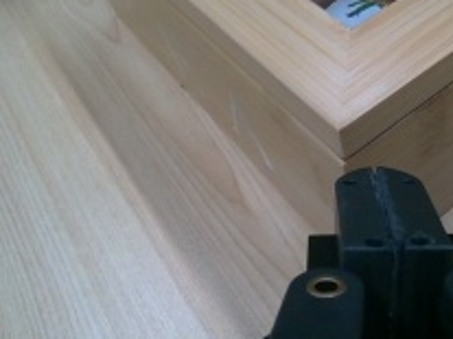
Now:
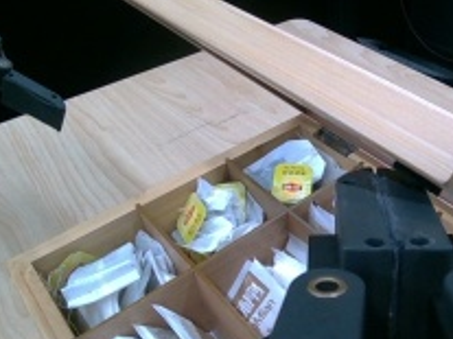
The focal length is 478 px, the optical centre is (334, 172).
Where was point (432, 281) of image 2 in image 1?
on the gripper
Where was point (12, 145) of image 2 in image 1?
out of view
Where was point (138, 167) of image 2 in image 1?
out of view
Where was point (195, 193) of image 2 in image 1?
out of view
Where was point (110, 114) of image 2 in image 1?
out of view
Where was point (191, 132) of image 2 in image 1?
out of view
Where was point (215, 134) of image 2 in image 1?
out of view
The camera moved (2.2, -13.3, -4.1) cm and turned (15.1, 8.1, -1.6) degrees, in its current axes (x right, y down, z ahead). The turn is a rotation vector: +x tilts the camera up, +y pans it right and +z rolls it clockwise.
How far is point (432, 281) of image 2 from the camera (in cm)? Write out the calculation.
In image 1: it moves with the camera, so can't triangulate
Estimated depth ≈ 7.7 cm
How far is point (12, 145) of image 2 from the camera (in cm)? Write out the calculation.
In image 1: out of view, so can't triangulate
Estimated depth ≈ 47.8 cm
